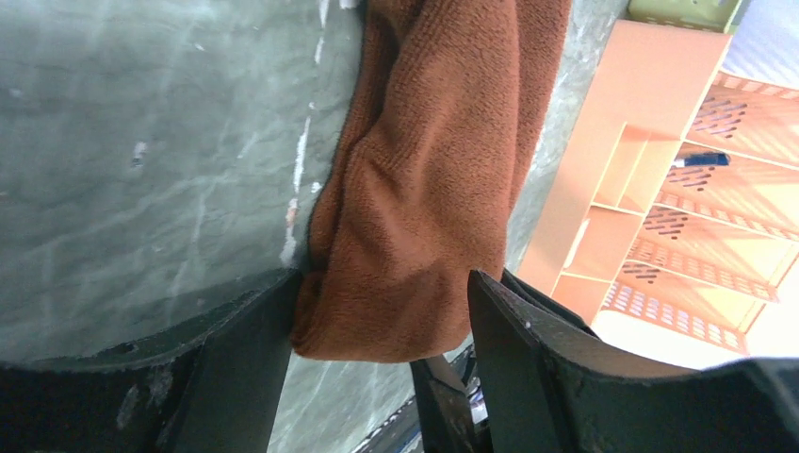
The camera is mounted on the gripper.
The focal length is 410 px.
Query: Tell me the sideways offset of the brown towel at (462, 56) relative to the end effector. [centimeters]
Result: Should be 2.5 cm to the right.
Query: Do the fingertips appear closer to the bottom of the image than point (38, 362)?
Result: No.
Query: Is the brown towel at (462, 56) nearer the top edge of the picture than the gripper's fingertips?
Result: Yes.
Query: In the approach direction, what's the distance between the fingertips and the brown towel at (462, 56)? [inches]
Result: About 1.5 in along the axis.
